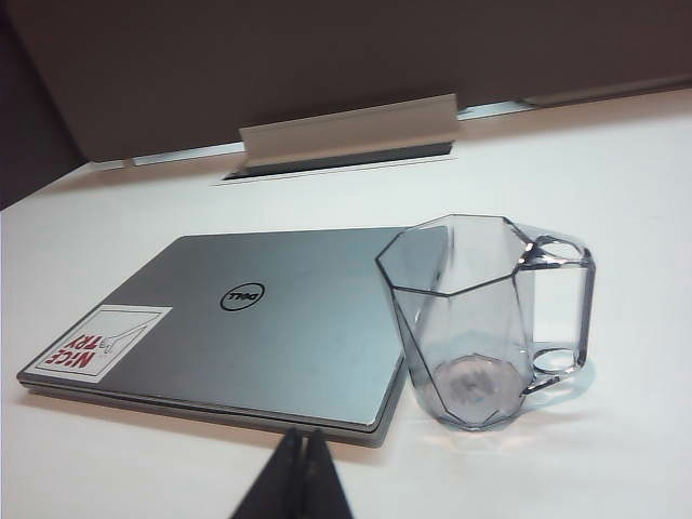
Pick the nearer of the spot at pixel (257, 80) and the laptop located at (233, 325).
The laptop located at (233, 325).
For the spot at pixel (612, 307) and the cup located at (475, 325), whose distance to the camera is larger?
The spot at pixel (612, 307).
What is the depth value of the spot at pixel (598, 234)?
Approximately 0.419 m.
